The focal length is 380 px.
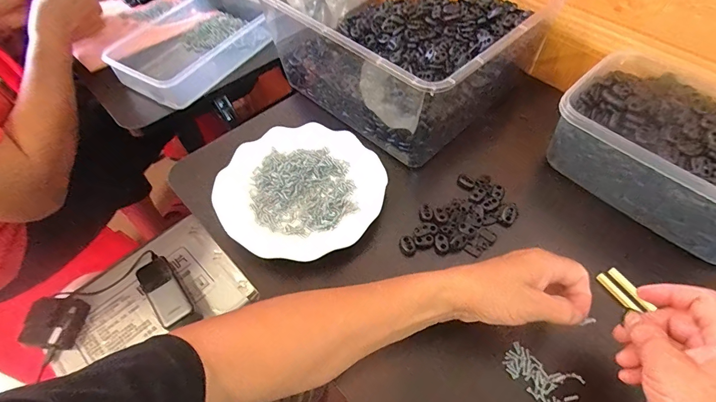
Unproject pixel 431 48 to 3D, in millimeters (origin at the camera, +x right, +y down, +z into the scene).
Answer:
(98, -203, 506)

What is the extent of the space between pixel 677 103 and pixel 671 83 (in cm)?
5.3

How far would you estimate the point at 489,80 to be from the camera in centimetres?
46.7

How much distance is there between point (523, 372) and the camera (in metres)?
0.333

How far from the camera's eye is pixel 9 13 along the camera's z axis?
0.634 meters

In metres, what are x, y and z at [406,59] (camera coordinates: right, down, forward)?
(0.064, -0.188, 0.506)

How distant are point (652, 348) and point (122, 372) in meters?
0.352

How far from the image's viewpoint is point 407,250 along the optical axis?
15.90 inches

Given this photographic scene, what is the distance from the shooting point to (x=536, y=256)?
0.306 metres

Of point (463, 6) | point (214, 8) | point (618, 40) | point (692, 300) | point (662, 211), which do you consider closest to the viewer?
point (692, 300)

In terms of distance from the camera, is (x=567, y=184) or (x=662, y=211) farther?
(x=567, y=184)

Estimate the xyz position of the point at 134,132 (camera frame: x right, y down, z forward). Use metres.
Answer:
(-0.309, -0.094, 0.527)

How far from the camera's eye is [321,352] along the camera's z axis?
0.302 meters

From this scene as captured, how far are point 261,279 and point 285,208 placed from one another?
81 mm

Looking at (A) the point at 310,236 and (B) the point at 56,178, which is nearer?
(A) the point at 310,236

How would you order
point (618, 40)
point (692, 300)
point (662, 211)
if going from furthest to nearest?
point (618, 40) > point (662, 211) > point (692, 300)

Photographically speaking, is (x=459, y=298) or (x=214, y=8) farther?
(x=214, y=8)

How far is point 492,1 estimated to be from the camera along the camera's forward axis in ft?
1.702

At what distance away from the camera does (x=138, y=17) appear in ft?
2.225

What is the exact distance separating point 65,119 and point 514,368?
0.661m

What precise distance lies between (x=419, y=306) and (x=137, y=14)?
71.2 cm

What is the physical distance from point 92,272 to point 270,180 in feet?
1.909

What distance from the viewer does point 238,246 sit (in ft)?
1.292
